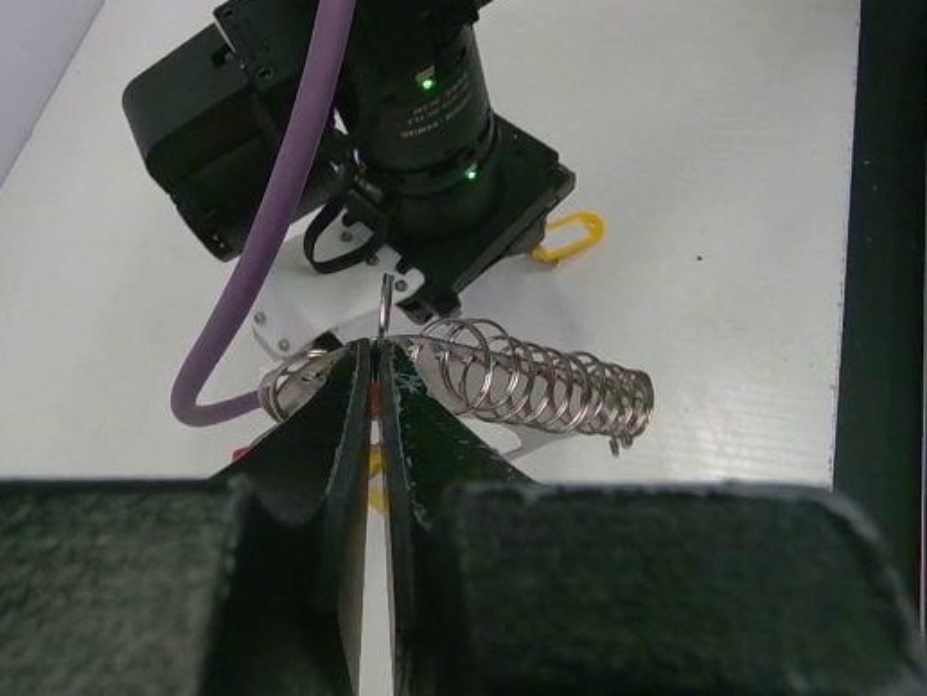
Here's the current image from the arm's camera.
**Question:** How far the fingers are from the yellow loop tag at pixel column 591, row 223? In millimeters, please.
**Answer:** 315

